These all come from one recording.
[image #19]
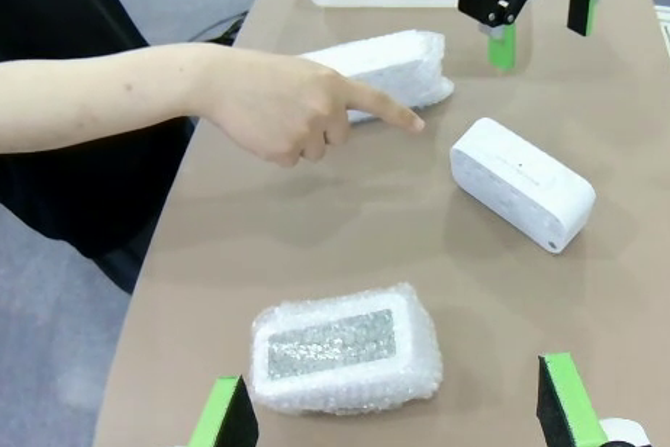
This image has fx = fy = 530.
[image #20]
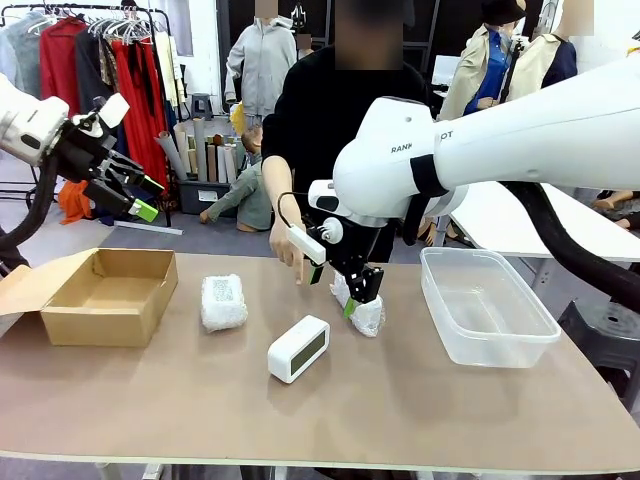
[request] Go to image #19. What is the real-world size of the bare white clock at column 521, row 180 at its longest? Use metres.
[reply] I make the bare white clock at column 521, row 180 about 0.137 m.
